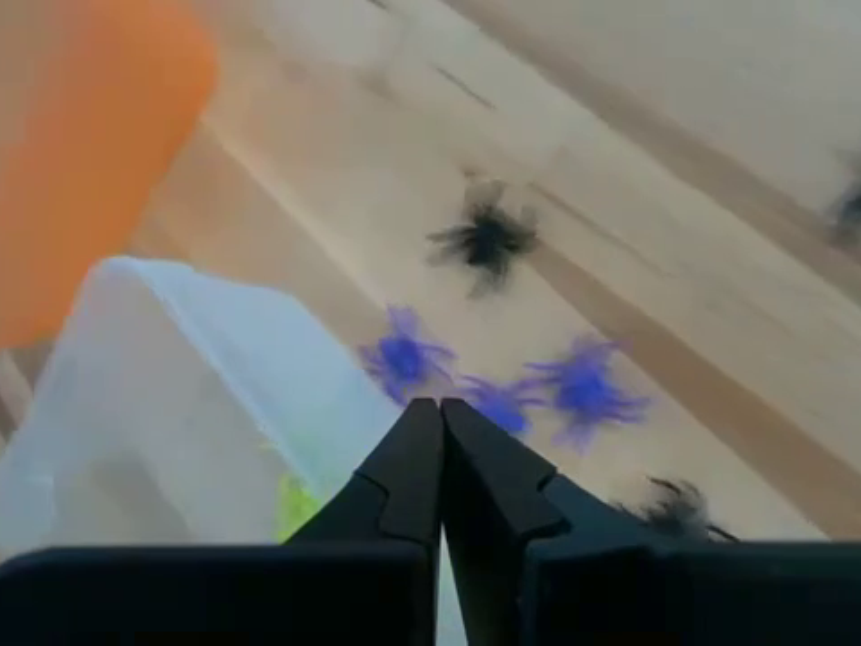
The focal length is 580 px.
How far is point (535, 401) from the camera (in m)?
0.171
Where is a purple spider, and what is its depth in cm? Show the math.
Location: (591, 401)
Edges: (570, 348), (608, 420)
Size in pixels = sqrt((608 - 570)^2 + (420 - 348)^2) = 81 px
Real size: about 2.2 cm
Depth = focal length * real size / size in pixels = 580 * 2.2 / 81 = 15.8 cm
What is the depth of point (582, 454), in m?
0.165
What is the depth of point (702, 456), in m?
0.149
